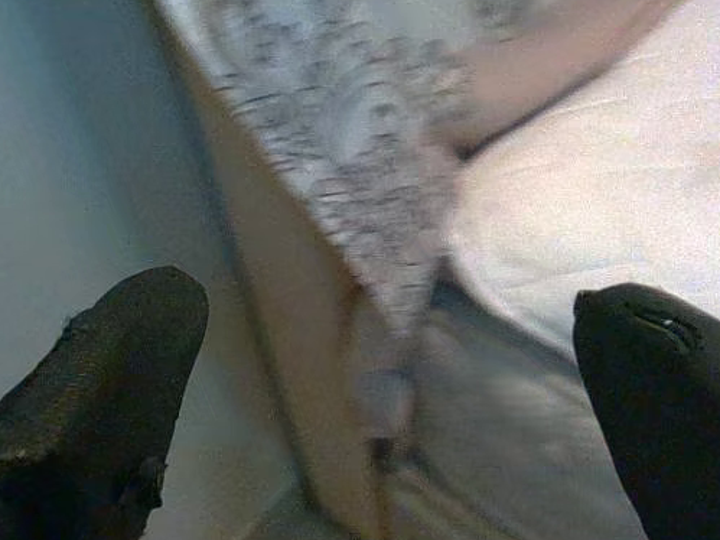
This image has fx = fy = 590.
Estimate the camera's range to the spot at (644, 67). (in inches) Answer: The spot at (644, 67) sits about 22.7 in away.
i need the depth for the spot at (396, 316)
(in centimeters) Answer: 39.5 cm from the camera.
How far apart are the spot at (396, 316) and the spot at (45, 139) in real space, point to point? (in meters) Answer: About 0.298 m, straight-line.
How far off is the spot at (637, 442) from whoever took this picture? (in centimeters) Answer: About 8.0 cm.
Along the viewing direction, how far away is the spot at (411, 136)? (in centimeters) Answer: The camera is 39.4 cm from the spot at (411, 136).
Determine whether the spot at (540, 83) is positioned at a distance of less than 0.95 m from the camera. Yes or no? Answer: Yes.
